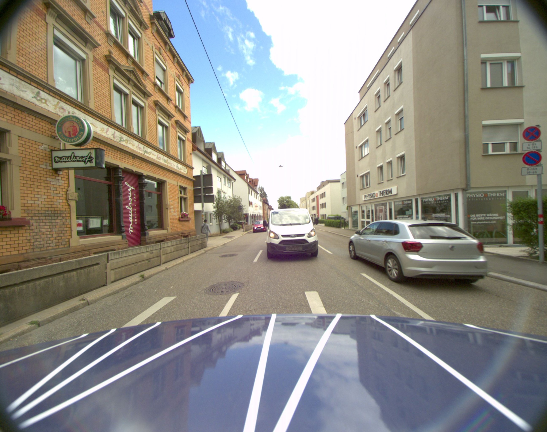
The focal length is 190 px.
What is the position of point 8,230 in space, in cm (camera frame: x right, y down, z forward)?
(-583, 26, 420)

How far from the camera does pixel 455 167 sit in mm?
8226

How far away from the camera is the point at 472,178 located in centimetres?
798

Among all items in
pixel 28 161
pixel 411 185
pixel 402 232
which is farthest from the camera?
pixel 411 185

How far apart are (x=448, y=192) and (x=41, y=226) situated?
14.2 metres

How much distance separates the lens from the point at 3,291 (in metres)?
2.97

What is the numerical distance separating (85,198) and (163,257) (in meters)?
3.78

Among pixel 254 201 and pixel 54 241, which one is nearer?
pixel 54 241

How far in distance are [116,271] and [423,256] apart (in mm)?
7049

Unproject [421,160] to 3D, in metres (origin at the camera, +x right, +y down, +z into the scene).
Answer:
(7.80, -3.06, 10.20)

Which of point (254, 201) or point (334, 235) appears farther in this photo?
point (254, 201)

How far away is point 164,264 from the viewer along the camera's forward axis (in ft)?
23.4

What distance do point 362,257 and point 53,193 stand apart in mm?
8933

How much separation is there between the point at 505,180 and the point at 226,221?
2347cm

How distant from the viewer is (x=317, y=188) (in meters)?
67.2

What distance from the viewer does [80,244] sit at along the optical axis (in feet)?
19.8

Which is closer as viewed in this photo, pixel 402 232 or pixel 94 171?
pixel 402 232

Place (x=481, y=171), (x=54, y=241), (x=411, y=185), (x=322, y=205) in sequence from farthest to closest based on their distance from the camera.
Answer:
1. (x=322, y=205)
2. (x=411, y=185)
3. (x=481, y=171)
4. (x=54, y=241)

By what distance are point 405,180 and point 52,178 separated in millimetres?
15229

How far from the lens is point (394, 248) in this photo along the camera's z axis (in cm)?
437

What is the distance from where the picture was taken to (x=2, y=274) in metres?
4.12

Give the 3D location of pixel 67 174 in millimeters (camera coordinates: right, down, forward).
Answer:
(-5570, -1167, 5169)

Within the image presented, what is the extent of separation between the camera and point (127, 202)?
312 inches
